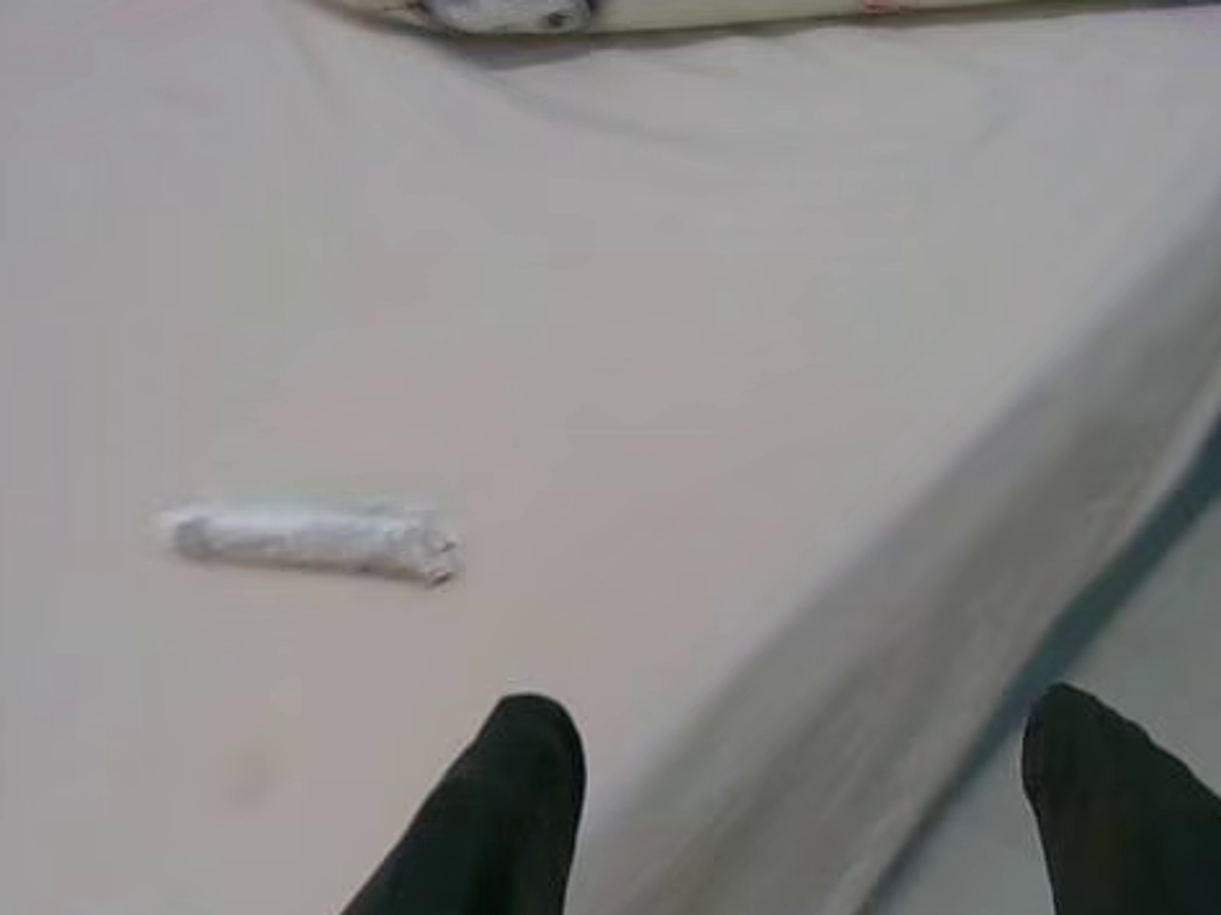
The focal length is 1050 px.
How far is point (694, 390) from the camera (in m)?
0.488
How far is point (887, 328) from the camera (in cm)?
49.4
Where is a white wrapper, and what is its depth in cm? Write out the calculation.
Position in the image: (356, 537)
Edges: (307, 569), (314, 502)
Apparent span = √((314 - 307)² + (569 - 502)²) = 67 px
Actual span ≈ 3.0 cm
Distance = focal length × actual span / apparent span = 1050 × 3.0 / 67 = 47.0 cm
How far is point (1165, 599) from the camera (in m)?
0.891
